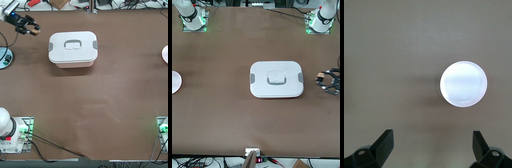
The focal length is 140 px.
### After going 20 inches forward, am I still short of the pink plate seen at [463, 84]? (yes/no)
No

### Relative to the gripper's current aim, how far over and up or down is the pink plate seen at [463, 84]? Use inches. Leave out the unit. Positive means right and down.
(3.8, -0.6)

